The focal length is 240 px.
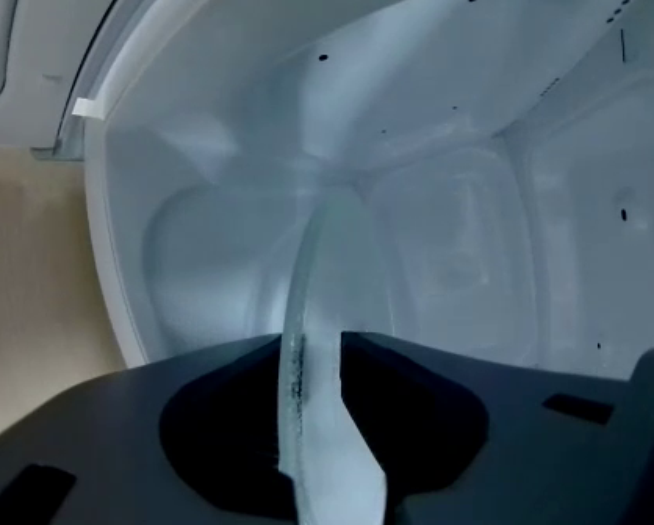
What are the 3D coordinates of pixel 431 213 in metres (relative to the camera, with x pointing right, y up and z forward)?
(0.114, 0.051, 0.243)

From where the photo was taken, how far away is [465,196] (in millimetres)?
223

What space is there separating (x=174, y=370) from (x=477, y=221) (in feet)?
0.89

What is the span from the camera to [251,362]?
0.08m

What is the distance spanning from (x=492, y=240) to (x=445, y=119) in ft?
0.45

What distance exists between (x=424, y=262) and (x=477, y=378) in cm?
21.6

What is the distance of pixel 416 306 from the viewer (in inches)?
10.83

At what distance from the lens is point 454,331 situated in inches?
10.35

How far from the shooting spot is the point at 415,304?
275 millimetres

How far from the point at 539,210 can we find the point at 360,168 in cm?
18.2

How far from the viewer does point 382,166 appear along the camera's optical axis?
23.2 centimetres

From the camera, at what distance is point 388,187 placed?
252 mm

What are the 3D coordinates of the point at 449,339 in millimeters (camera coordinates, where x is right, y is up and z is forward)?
(146, -96, 267)

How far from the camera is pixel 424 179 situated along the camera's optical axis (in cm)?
23.5

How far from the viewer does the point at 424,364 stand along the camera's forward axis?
0.224ft

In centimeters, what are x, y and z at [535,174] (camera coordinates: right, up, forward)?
(19.0, 7.1, 16.3)

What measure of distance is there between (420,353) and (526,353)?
26.5 cm
